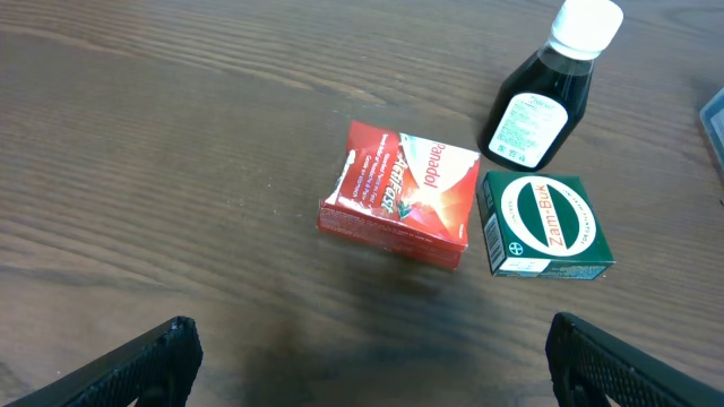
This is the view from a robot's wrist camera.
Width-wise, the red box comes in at 77 mm.
